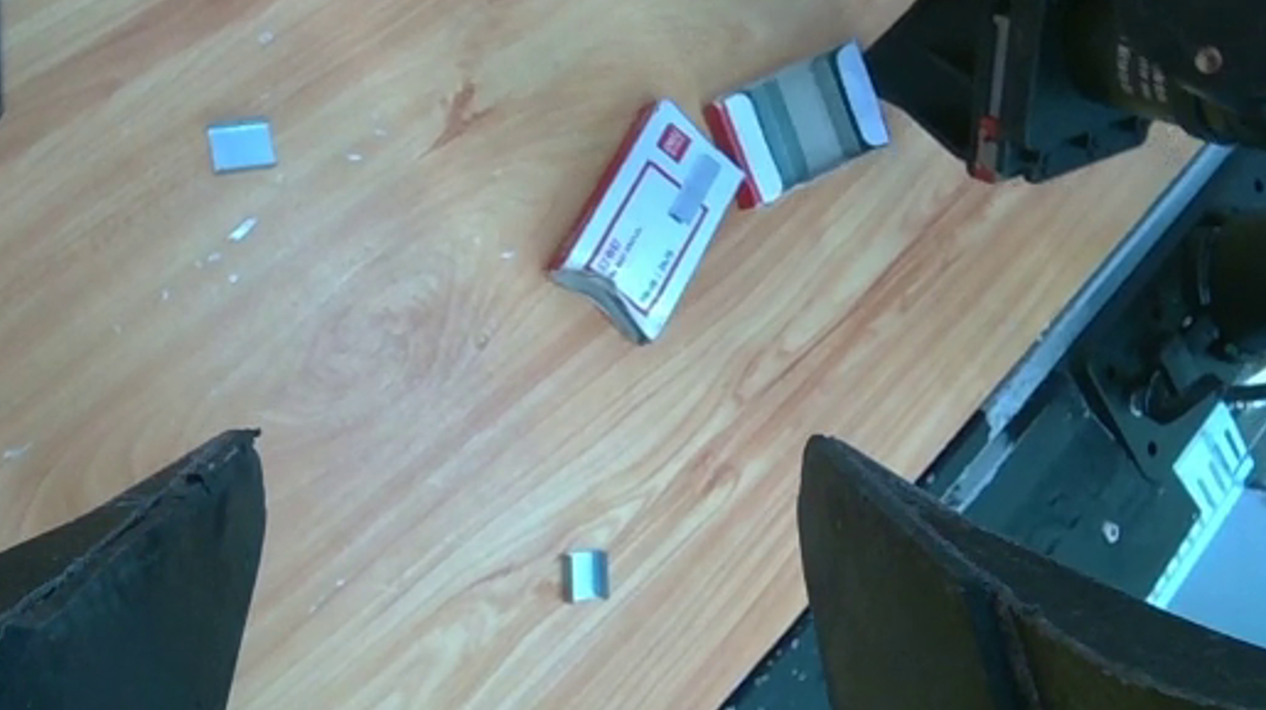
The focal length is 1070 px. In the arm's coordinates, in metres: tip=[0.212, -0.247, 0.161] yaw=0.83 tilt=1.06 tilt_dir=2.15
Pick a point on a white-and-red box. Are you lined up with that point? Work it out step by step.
White-and-red box: at (645, 229)
Where the gripper would land if it went straight down: (288, 452)
Offset right in the picture ≈ 0.105 m
Offset up in the picture ≈ 0.070 m
Picture right, in the arm's axes = (cos(yaw), sin(yaw)) = (cos(0.83), sin(0.83)) = (0.675, 0.738)
Picture up, in the arm's axes = (-sin(yaw), cos(yaw)) = (-0.738, 0.675)
Move = offset right * picture right + offset up * picture up = 0.105 * (0.675, 0.738) + 0.070 * (-0.738, 0.675) = (0.019, 0.125) m
Goal = tip + move = (0.212, -0.247) + (0.019, 0.125) = (0.231, -0.122) m
Length of the move = sqrt(0.019^2 + 0.125^2) = 0.126 m
Lined up (within 0.02 m)? 0.126 >= 0.02, so no
